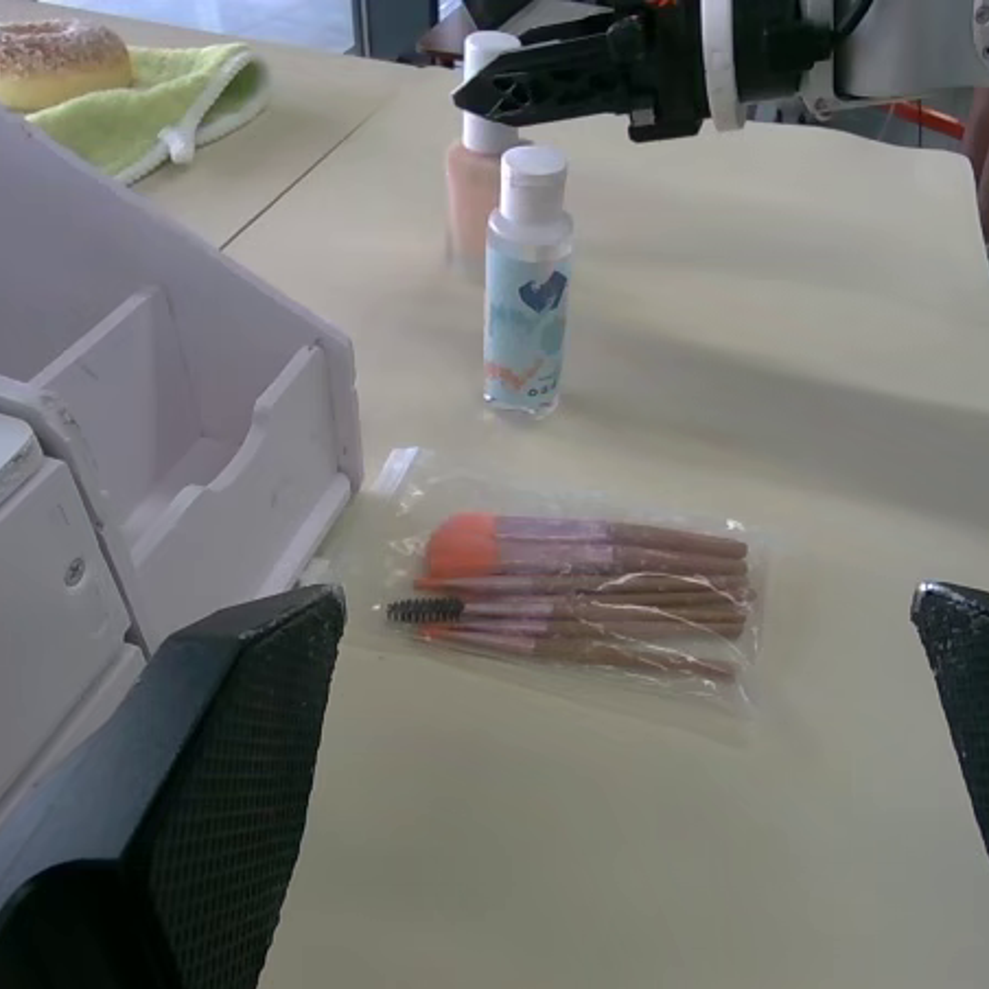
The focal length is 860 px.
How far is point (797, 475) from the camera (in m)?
0.331
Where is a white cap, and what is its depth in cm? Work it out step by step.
Pixel: (532, 169)
Edges: (532, 147), (532, 224)
Apparent size = 224 - 147 = 77 px
Physical size ≈ 2.5 cm
Depth = focal length × physical size / apparent size = 860 × 2.5 / 77 = 27.9 cm
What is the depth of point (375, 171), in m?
0.494
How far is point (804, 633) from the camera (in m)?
0.276
